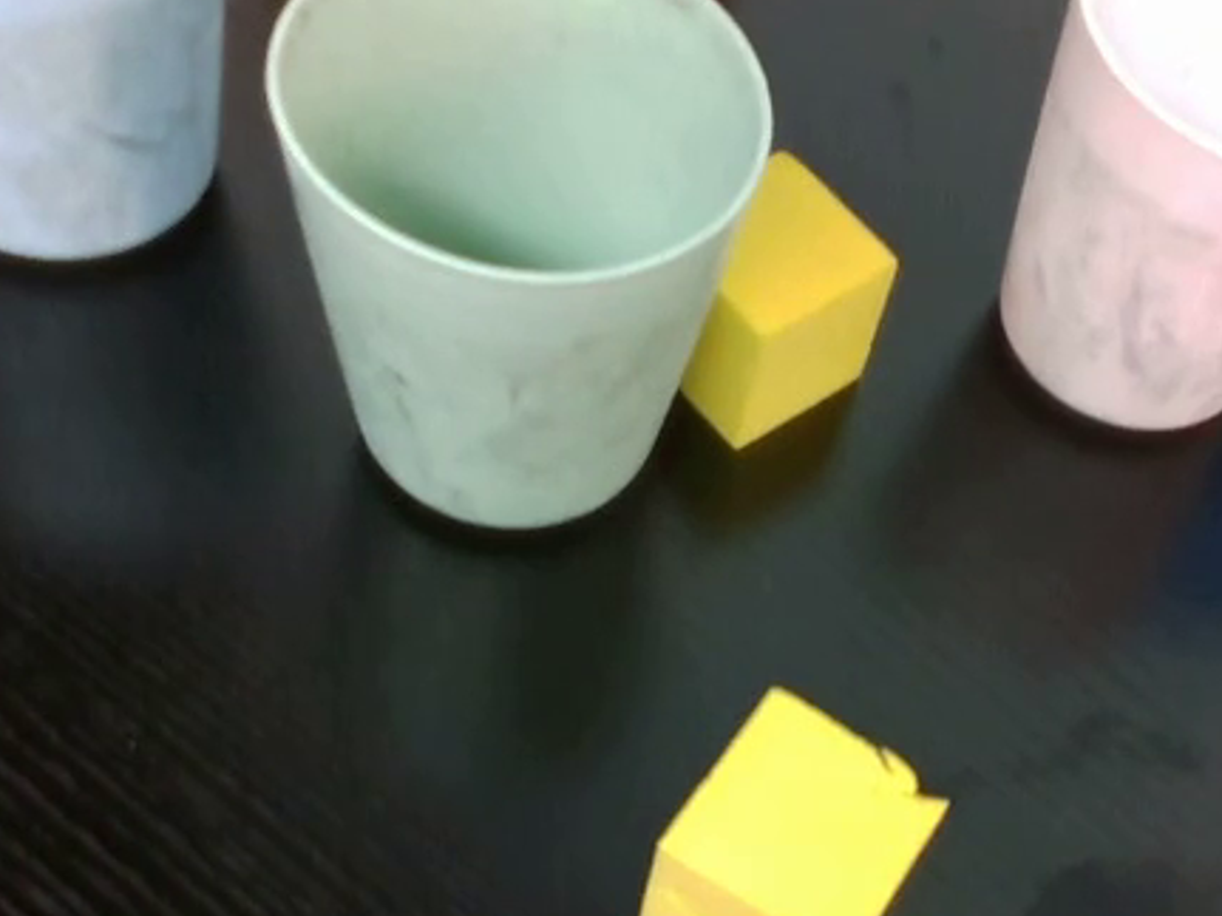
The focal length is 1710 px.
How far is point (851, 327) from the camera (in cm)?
35.9
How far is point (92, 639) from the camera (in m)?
0.32
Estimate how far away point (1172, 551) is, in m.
0.37
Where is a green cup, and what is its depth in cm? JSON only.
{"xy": [520, 222], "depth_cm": 35.0}
